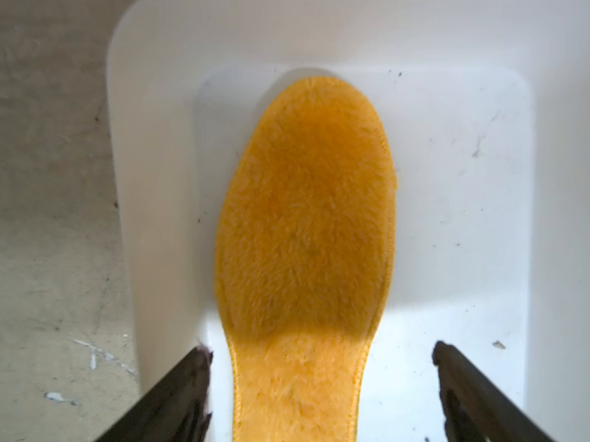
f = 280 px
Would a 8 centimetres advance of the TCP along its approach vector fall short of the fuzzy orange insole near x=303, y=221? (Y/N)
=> N
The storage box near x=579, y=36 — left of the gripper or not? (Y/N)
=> N
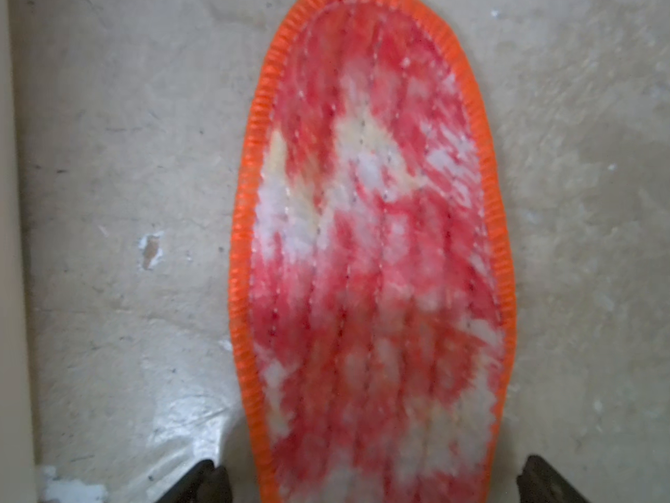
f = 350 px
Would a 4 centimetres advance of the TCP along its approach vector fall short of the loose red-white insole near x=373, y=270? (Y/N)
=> N
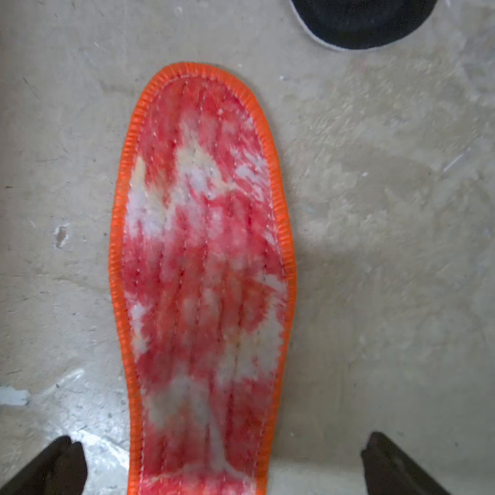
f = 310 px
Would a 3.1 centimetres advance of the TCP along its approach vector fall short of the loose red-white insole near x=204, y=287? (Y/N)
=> Y
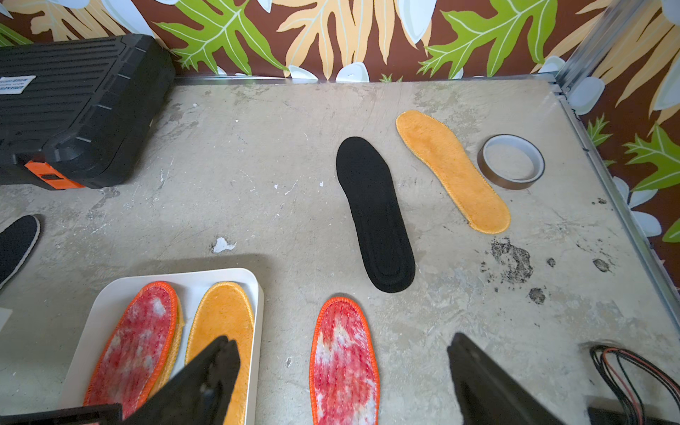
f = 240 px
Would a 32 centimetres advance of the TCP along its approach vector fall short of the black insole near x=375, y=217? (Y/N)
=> N
